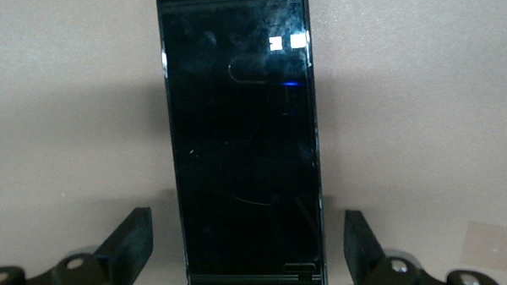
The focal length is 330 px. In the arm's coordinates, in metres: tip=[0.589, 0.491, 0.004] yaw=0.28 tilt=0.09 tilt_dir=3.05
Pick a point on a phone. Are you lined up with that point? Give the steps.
Phone: pixel (235, 32)
Spot straight below the gripper: (250, 216)
Error right in the picture ≈ -0.002 m
Error up in the picture ≈ 0.089 m
Picture right, in the arm's axes = (cos(yaw), sin(yaw)) = (cos(0.28), sin(0.28)) = (0.961, 0.276)
Picture up, in the arm's axes = (-sin(yaw), cos(yaw)) = (-0.276, 0.961)
Move = error right × picture right + error up × picture up = -0.002 × (0.961, 0.276) + 0.089 × (-0.276, 0.961) = (-0.026, 0.085) m
Target = tip + move = (0.589, 0.491) + (-0.026, 0.085) = (0.563, 0.576) m
Length of the move = √((-0.026)² + 0.085²) = 0.089 m
Lined up (within 0.02 m)? 0.089 ≥ 0.02, so no
